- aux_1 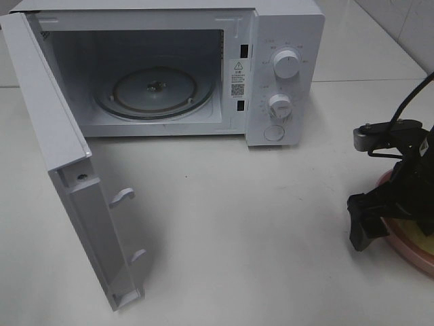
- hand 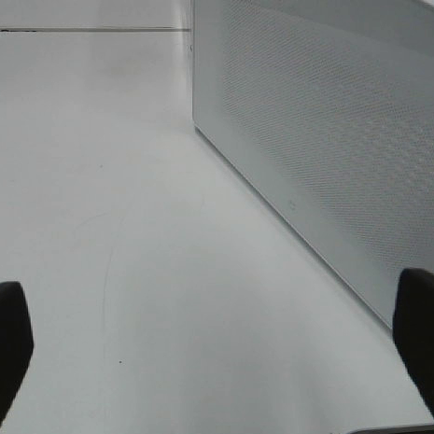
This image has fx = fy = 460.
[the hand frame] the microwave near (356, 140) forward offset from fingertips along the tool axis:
220 mm.
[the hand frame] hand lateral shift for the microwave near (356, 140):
Right 104 mm.
